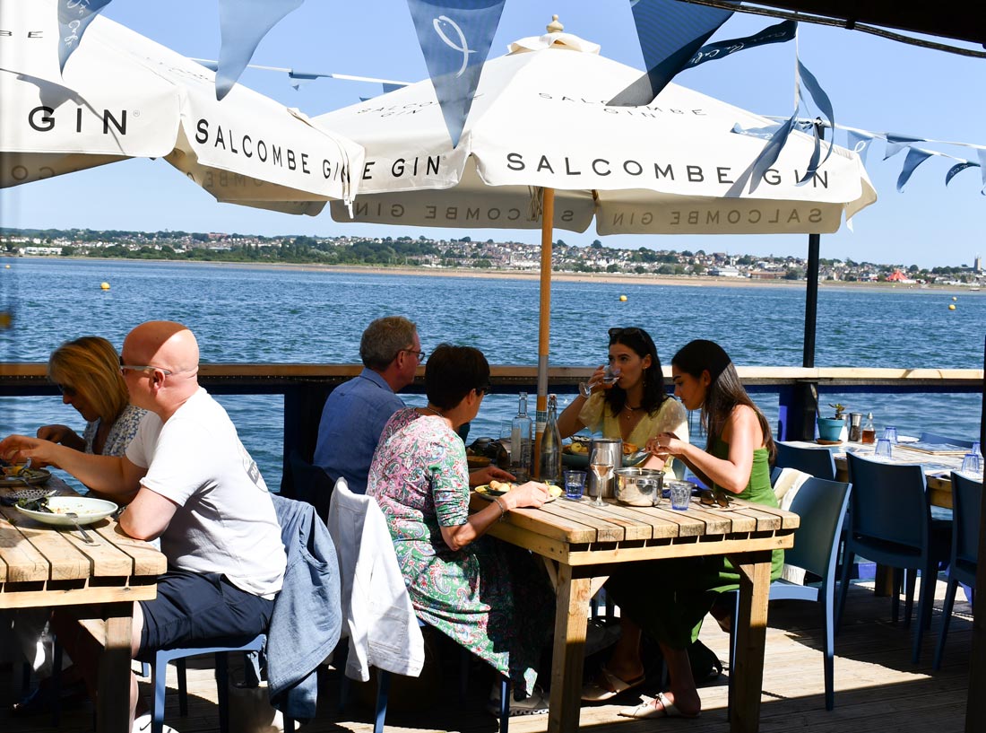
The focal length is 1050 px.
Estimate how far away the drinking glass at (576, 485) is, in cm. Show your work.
Opposite edges: (575, 470), (575, 500)
Actual size ≈ 9.7 cm
Size in pixels = 500 − 470 = 30 px
Distance from the camera = focal length × actual size / size in pixels = 1050 × 9.7 / 30 = 339.5 cm
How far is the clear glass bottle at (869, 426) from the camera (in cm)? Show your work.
Opposite edges: (869, 412), (868, 444)
Actual size ≈ 16.6 cm
Size in pixels = √((869 − 868)² + (444 − 412)²) = 32 px
Distance from the camera = focal length × actual size / size in pixels = 1050 × 16.6 / 32 = 544.7 cm
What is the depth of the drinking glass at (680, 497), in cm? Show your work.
Opposite edges: (681, 480), (681, 510)
Actual size ≈ 9.4 cm
Size in pixels = 510 − 480 = 30 px
Distance from the camera = focal length × actual size / size in pixels = 1050 × 9.4 / 30 = 329.0 cm
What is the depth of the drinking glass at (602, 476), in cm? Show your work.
Opposite edges: (601, 447), (601, 506)
Actual size ≈ 19.0 cm
Size in pixels = 506 − 447 = 59 px
Distance from the camera = focal length × actual size / size in pixels = 1050 × 19.0 / 59 = 338.1 cm
